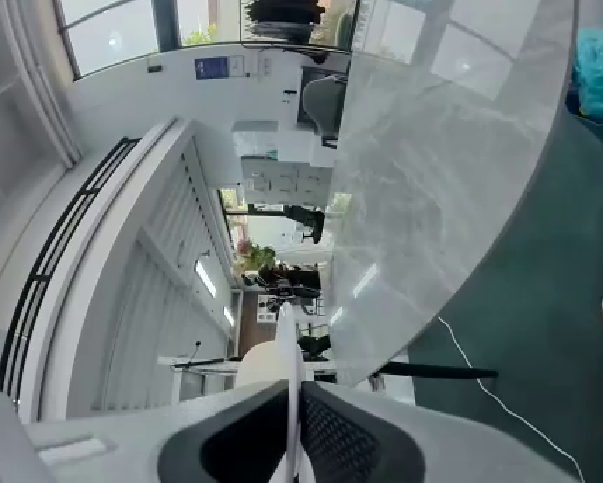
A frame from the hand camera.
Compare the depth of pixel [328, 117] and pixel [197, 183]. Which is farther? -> pixel [197, 183]
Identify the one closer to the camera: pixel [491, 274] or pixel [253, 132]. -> pixel [491, 274]
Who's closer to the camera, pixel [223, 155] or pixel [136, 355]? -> pixel [136, 355]
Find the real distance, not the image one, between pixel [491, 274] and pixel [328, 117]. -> 5.1 feet
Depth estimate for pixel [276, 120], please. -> 10.3 feet
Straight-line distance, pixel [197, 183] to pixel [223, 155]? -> 2.7 feet
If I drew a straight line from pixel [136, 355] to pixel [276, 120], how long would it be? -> 12.4 feet
